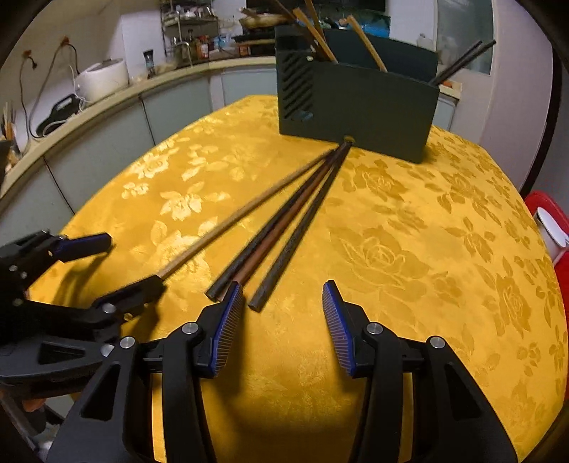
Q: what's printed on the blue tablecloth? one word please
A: flowers, though the tablecloth is yellow.
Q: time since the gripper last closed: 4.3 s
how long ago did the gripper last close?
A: 4.3 seconds ago
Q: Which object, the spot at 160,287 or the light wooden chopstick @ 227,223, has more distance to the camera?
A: light wooden chopstick @ 227,223
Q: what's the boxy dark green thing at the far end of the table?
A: it's a holder with some long thin sticks standing in it.
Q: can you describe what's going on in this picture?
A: black gripper fingers reach over a table where several long thin sticks are lying side by side. more sticks stand in a container toward the back, and there's a cluttered counter behind the table.
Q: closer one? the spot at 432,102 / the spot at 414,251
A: spot at 414,251
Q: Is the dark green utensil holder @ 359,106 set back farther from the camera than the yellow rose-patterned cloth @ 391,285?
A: yes
